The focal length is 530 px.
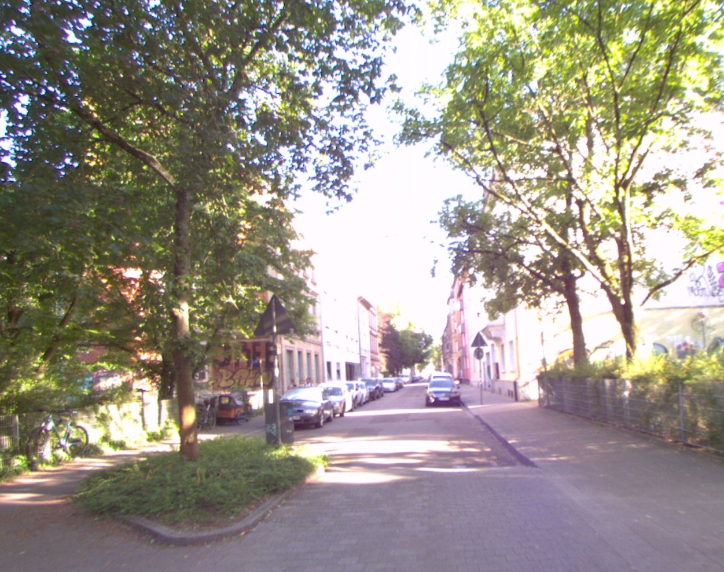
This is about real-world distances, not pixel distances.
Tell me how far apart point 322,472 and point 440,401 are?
57.9 ft

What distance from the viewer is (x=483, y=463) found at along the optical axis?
9913 mm

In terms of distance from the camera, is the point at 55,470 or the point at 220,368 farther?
the point at 220,368

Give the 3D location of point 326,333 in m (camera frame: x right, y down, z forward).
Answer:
(-2.29, 3.66, 40.57)

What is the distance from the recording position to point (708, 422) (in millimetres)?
7030

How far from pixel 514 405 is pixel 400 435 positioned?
8.78m

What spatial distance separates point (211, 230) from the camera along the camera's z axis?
410 inches

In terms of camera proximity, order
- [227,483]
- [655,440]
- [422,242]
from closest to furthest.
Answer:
[227,483] → [655,440] → [422,242]

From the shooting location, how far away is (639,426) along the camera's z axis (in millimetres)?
9418

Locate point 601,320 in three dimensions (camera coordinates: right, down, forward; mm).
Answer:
(11084, 1481, 22791)

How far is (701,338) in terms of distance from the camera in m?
22.0

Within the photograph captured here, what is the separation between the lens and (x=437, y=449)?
11915mm

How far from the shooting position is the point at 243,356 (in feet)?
95.2

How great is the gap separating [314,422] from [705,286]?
18754mm

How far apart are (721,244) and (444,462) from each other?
7.61m

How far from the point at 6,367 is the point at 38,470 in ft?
8.03

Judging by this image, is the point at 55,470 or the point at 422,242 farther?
the point at 422,242

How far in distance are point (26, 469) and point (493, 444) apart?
9742 mm

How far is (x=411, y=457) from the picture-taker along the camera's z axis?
10962 mm

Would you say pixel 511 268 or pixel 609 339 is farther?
pixel 609 339

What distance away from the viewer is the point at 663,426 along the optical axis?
852 centimetres

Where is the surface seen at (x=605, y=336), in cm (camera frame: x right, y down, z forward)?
(1129, 221, 2267)

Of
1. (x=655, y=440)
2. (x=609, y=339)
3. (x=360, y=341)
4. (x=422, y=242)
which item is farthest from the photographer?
(x=360, y=341)
